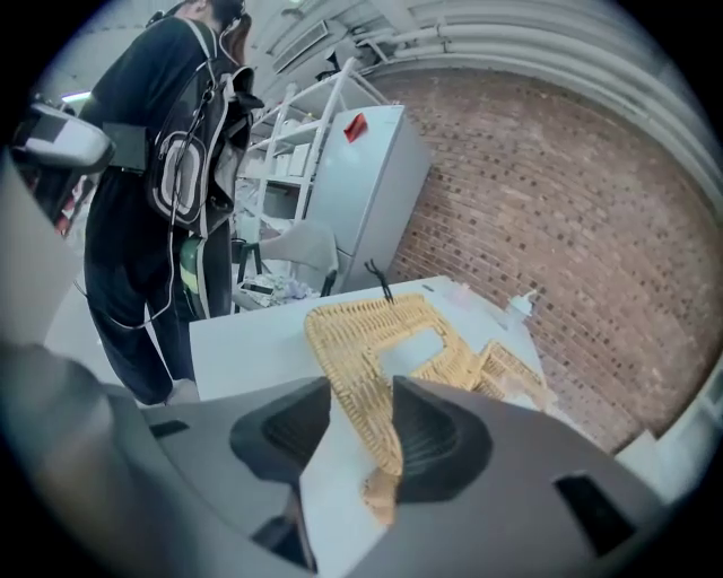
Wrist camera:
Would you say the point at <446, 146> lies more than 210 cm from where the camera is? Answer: No
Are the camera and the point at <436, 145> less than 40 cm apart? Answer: No
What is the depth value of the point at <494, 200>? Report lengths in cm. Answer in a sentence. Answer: The camera is 89.0 cm from the point at <494, 200>.
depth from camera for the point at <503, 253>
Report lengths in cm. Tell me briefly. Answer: Estimated at 92.2 cm.
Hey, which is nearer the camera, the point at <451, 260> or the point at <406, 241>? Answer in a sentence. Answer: That's the point at <451, 260>.
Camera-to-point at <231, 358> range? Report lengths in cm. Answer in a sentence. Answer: The point at <231, 358> sits about 18.4 cm away.
